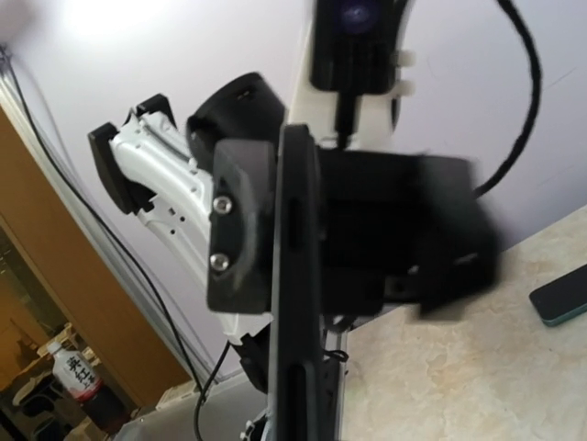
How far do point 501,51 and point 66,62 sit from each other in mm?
682

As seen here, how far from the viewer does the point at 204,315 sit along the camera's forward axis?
0.794 metres

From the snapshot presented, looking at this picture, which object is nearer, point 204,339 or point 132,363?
point 204,339

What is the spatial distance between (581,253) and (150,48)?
67.6 cm

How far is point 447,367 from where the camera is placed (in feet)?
1.696

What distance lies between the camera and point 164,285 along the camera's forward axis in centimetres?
78.8

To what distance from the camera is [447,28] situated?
2.081 feet

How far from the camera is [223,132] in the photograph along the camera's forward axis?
0.867ft

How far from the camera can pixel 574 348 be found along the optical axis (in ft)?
1.359

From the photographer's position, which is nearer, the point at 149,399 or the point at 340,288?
the point at 340,288

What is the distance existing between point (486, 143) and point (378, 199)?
0.573 meters

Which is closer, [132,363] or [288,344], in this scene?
[288,344]

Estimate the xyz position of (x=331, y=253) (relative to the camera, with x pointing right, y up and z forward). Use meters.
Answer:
(0.017, -0.013, 0.183)

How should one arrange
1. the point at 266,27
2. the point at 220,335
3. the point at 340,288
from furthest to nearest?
1. the point at 220,335
2. the point at 266,27
3. the point at 340,288

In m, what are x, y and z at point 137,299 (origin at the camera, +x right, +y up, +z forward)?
(-0.263, -0.137, 0.784)

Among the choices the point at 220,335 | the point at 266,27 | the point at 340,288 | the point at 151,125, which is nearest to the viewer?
the point at 340,288

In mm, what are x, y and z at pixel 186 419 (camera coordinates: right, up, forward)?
(-180, -349, 778)

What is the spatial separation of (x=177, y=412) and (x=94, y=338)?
87.9 centimetres

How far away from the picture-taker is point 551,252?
1.927ft

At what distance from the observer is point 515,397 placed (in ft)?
1.348

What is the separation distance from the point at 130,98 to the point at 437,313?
0.669 m

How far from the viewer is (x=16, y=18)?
27.12 inches

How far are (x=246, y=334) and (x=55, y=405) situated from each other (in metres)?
2.487
